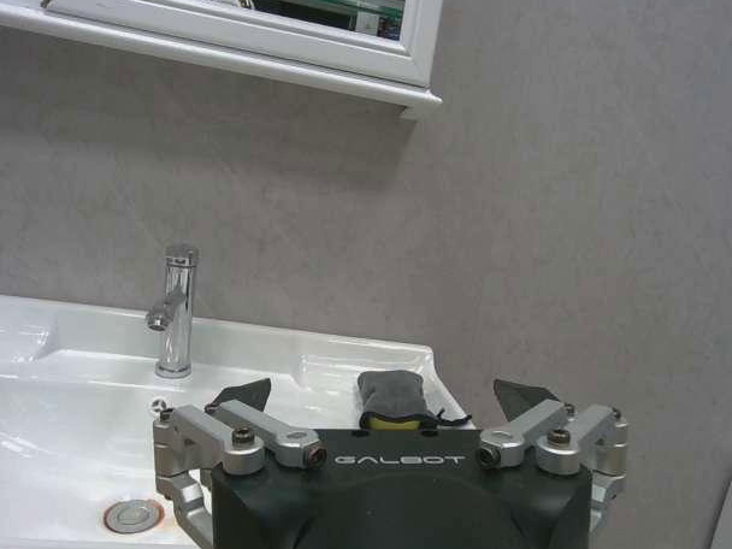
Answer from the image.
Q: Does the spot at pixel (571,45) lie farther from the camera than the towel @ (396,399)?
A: Yes.
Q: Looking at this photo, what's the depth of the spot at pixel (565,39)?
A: The spot at pixel (565,39) appears at a camera distance of 0.770 metres.
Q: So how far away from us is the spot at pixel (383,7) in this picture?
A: The camera is separated from the spot at pixel (383,7) by 0.650 metres.
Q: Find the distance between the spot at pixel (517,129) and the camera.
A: The distance between the lens and the spot at pixel (517,129) is 0.783 metres.
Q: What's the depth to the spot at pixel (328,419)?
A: The distance between the lens and the spot at pixel (328,419) is 0.655 metres.
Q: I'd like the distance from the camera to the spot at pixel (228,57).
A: The z-distance from the camera to the spot at pixel (228,57) is 0.593 metres.
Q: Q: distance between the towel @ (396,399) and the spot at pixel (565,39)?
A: A straight line from the towel @ (396,399) to the spot at pixel (565,39) would be 0.635 metres long.
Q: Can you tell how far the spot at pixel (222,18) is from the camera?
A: The estimated depth of the spot at pixel (222,18) from the camera is 0.587 metres.
